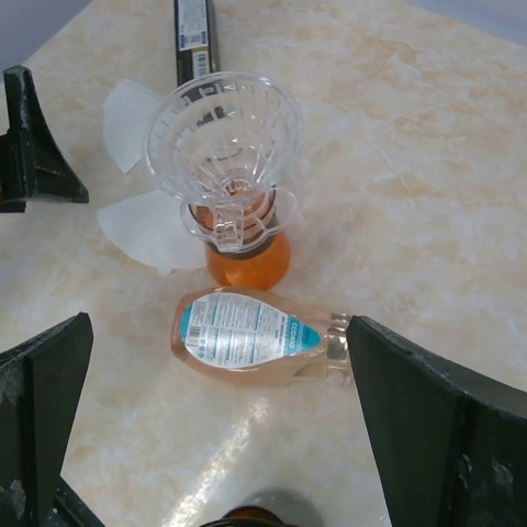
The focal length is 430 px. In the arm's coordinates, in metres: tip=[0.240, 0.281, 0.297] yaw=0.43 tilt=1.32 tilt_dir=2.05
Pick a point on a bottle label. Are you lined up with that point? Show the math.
Bottle label: at (228, 329)
Where the gripper would land, going straight down: (267, 416)
Error right in the image ≈ -0.029 m
Error up in the image ≈ 0.068 m
Image right, in the arm's axes = (cos(yaw), sin(yaw)) = (cos(0.43), sin(0.43)) = (0.909, 0.417)
Image up, in the arm's axes = (-sin(yaw), cos(yaw)) = (-0.417, 0.909)
Move = error right · image right + error up · image up = -0.029 · (0.909, 0.417) + 0.068 · (-0.417, 0.909) = (-0.055, 0.050) m
New position = tip + move = (0.240, 0.281) + (-0.055, 0.050) = (0.185, 0.331) m
Distance to move = √((-0.055)² + 0.050²) = 0.074 m
Lined up (within 0.02 m)? 0.074 ≥ 0.02, so no
